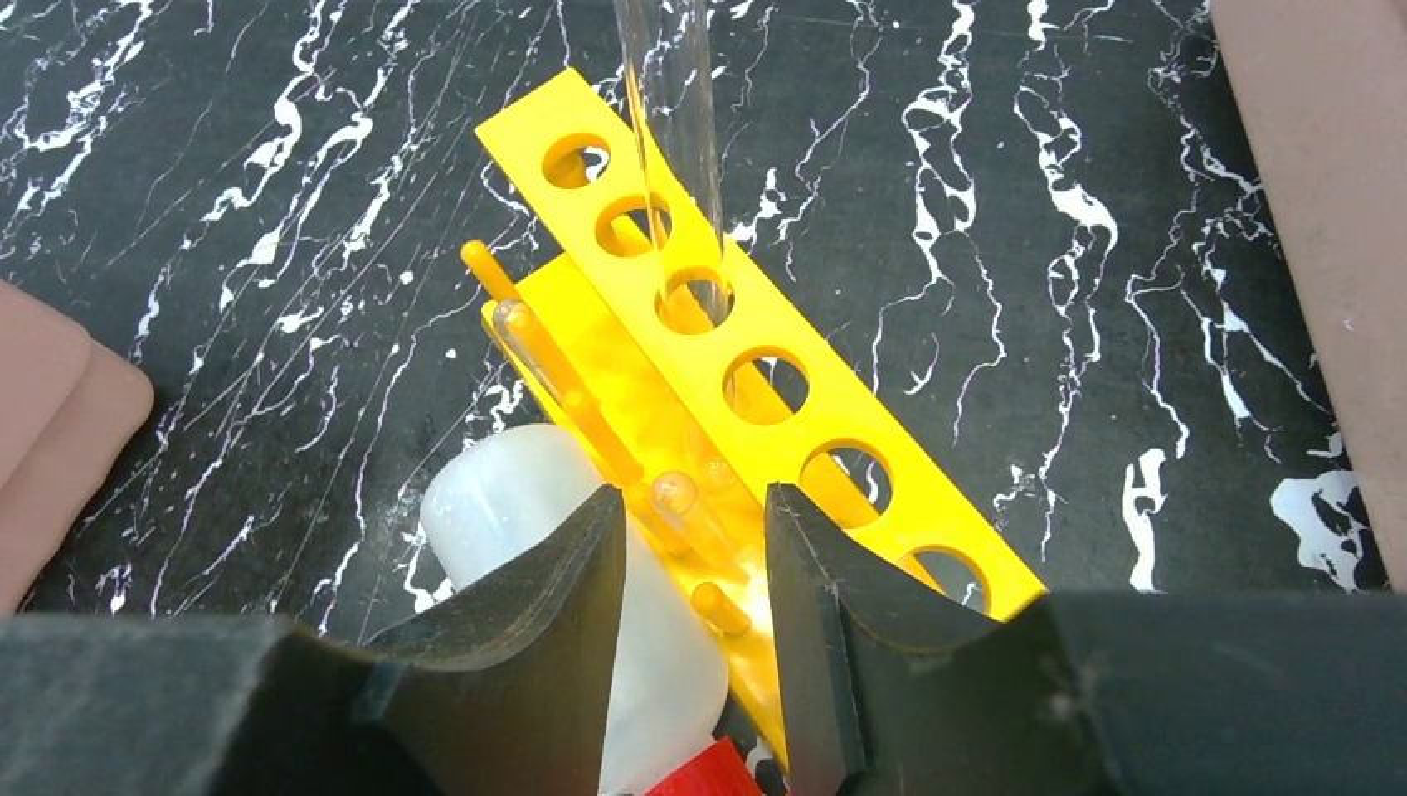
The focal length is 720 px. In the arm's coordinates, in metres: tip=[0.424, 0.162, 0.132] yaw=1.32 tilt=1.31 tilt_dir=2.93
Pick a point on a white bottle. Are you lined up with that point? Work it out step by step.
White bottle: pixel (510, 488)
Going straight down, the gripper lands at: (723, 580)
Error right in the picture ≈ -0.059 m
Error up in the picture ≈ 0.022 m
Picture right, in the arm's axes = (cos(yaw), sin(yaw)) = (cos(1.32), sin(1.32)) = (0.248, 0.969)
Picture up, in the arm's axes = (-sin(yaw), cos(yaw)) = (-0.969, 0.248)
Move = error right × picture right + error up × picture up = -0.059 × (0.248, 0.969) + 0.022 × (-0.969, 0.248) = (-0.036, -0.052) m
Goal = tip + move = (0.424, 0.162) + (-0.036, -0.052) = (0.388, 0.110) m
Length of the move = √((-0.036)² + (-0.052)²) = 0.063 m
Lined up (within 0.02 m)? 0.063 ≥ 0.02, so no
